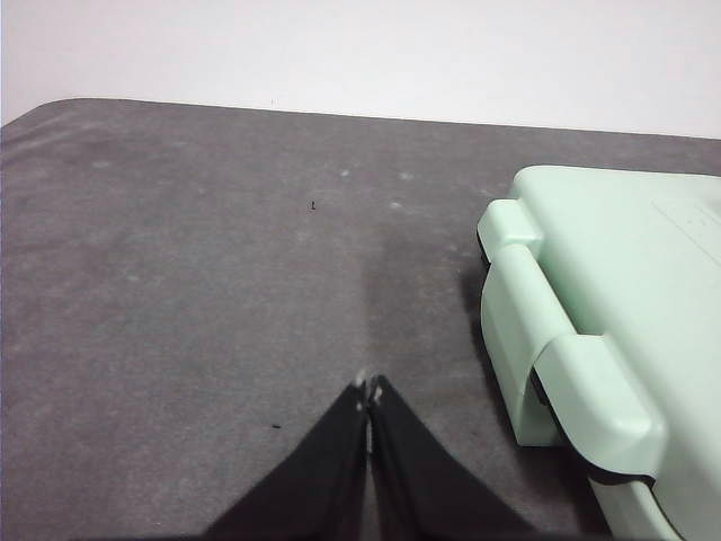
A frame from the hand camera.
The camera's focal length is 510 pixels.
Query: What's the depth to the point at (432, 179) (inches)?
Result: around 20.8 in
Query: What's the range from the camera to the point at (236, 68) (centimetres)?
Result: around 64.7 cm
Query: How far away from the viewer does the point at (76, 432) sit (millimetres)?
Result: around 246 mm
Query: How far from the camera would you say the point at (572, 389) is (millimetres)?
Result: around 191 mm
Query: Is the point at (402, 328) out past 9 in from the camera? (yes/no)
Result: yes
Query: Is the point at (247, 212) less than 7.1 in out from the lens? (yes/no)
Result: no
